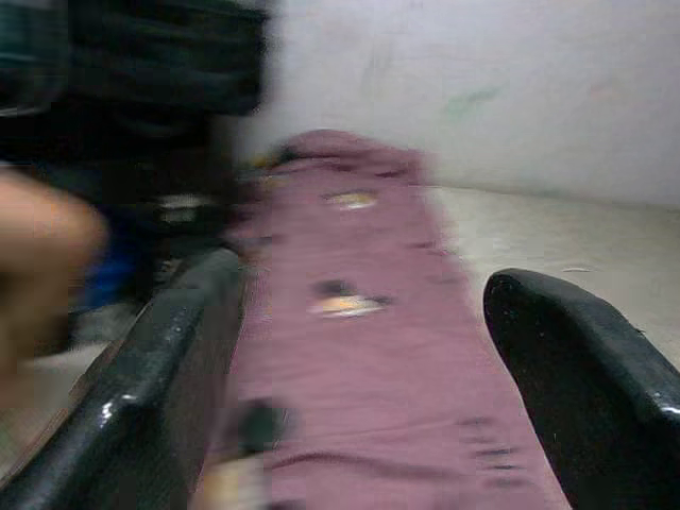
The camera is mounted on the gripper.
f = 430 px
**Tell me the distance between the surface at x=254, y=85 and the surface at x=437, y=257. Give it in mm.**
Estimated: 562 mm.

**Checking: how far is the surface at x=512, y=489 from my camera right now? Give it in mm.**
Its depth is about 500 mm.

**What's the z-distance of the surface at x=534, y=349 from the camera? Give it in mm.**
82 mm or so.

